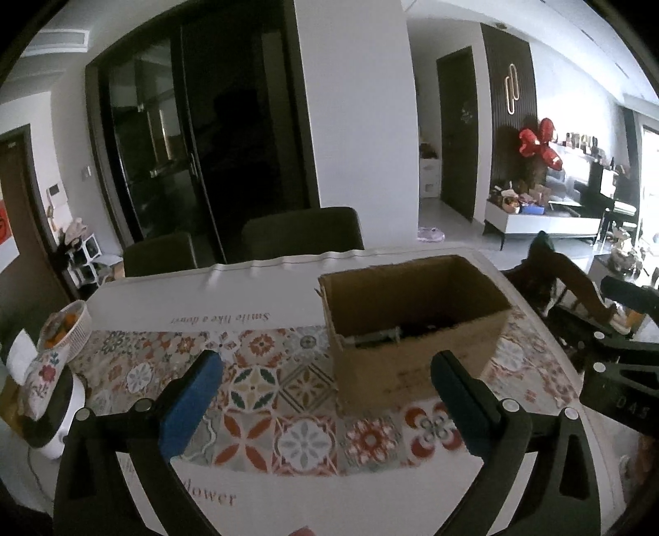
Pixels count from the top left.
If you stretched a string from the point at (224, 394) straight to the point at (426, 239), how long would it be?
5.7 ft
Determine whether the point at (521, 150) is positioned farther from the camera than the point at (324, 439).
Yes
Say the depth of the point at (224, 394).
1.2 ft
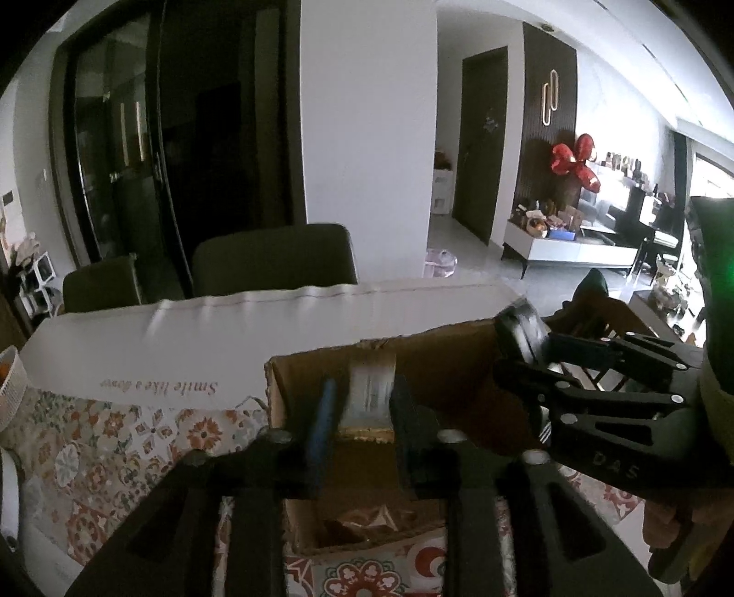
If you stretched a string from the point at (423, 126) straight to the point at (271, 338), how long would it be?
3.7 ft
Determine whether the point at (423, 126) is positioned farther from the camera than the point at (158, 408).
Yes
Say the depth of the point at (271, 338).
1.5 ft
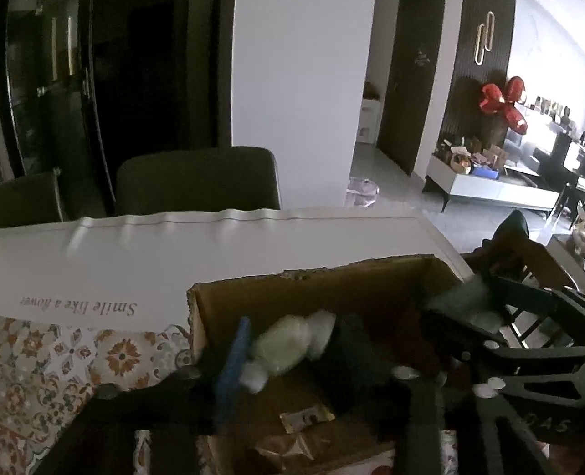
If you stretched a string from the point at (266, 355) straight to the point at (324, 216), how long would it be?
1.6 ft
Determine whether the point at (324, 216) is positioned farther from the camera than the point at (277, 385).
Yes
Say the depth of the point at (74, 386).
0.8 ft
